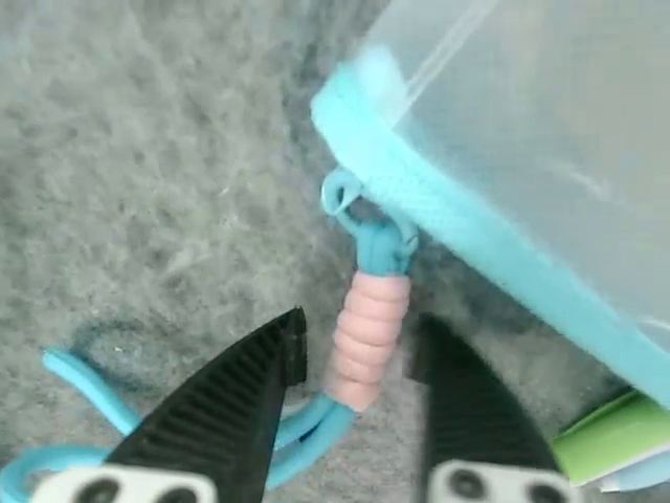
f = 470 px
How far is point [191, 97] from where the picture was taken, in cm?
Approximately 9.7 centimeters
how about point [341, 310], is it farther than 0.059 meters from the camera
Yes
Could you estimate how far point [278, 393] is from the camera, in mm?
Approximately 111 millimeters
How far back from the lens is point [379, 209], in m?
Approximately 0.106 meters
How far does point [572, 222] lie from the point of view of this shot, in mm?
Approximately 109 millimeters
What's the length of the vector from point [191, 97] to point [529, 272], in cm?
Approximately 7.5 centimeters
